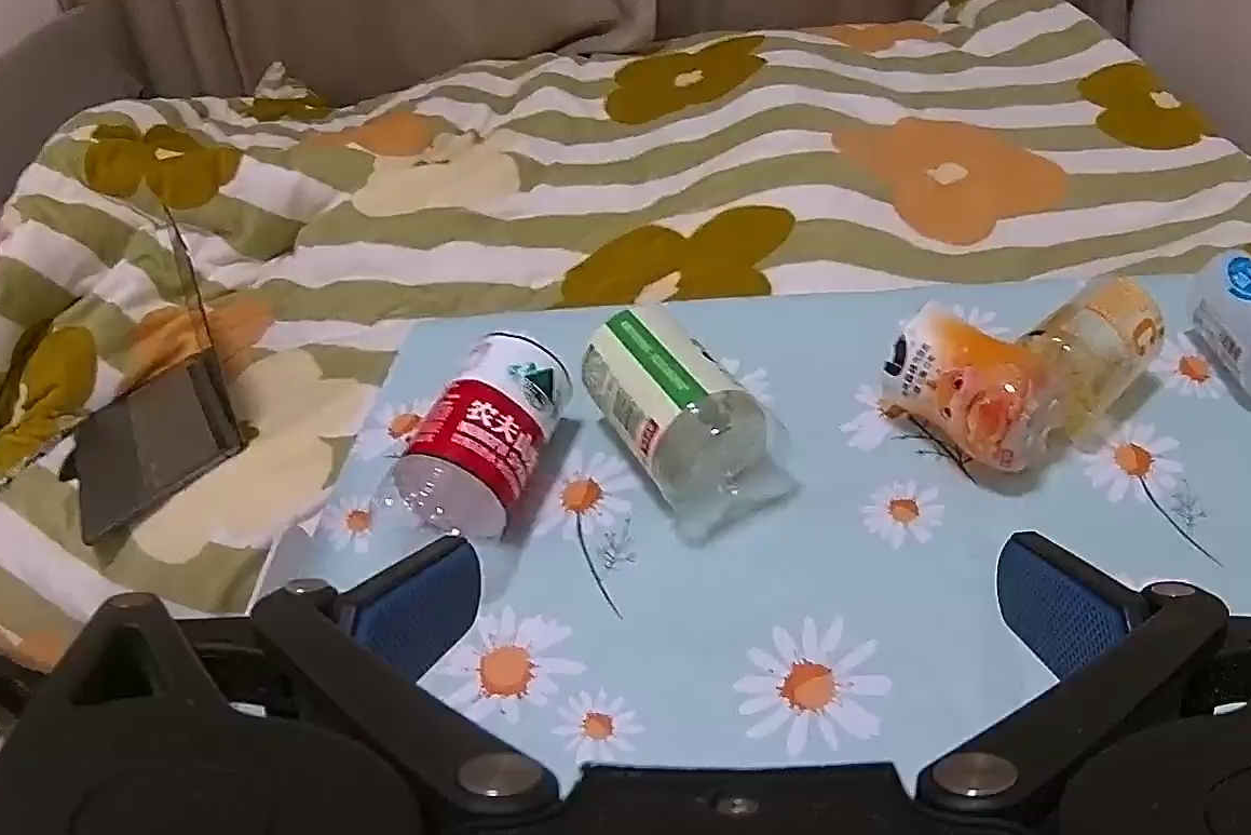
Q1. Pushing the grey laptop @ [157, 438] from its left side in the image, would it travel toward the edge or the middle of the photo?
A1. The middle

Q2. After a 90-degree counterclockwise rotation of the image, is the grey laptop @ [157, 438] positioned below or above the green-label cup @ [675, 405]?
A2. Below

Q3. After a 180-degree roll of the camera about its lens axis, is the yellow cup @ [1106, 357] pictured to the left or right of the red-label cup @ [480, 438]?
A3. Left

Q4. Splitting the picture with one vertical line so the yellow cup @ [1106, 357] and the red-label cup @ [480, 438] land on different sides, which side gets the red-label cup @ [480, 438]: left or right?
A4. Left

